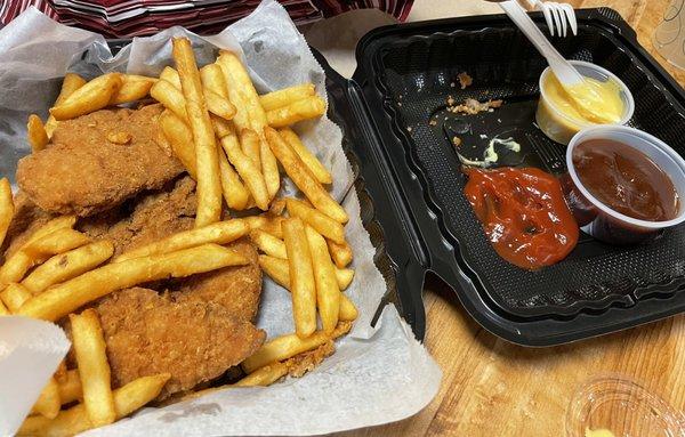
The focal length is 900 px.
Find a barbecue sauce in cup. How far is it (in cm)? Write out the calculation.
Location: (626, 180)
Edges: (574, 148), (677, 212)
Apparent size = sqrt((677 - 574)^2 + (212 - 148)^2) = 121 px
True size: about 7.4 cm
Depth = focal length * true size / apparent size = 900 * 7.4 / 121 = 55.0 cm
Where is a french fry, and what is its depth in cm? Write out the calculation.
Location: (128, 278)
Edges: (21, 308), (238, 253)
Apparent size = sqrt((238 - 21)^2 + (308 - 253)^2) = 224 px
True size: about 10.9 cm
Depth = focal length * true size / apparent size = 900 * 10.9 / 224 = 43.8 cm
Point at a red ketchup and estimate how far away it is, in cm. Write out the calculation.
Location: (523, 215)
Edges: (467, 168), (566, 255)
Apparent size = sqrt((566 - 467)^2 + (255 - 168)^2) = 132 px
True size: about 7.9 cm
Depth = focal length * true size / apparent size = 900 * 7.9 / 132 = 53.9 cm
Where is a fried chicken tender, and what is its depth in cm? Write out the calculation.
Location: (172, 339)
Edges: (103, 330), (257, 348)
Apparent size = sqrt((257 - 103)^2 + (348 - 330)^2) = 155 px
True size: about 7.5 cm
Depth = focal length * true size / apparent size = 900 * 7.5 / 155 = 43.5 cm
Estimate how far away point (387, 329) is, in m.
0.463
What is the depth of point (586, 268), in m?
0.530
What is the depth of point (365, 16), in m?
0.632
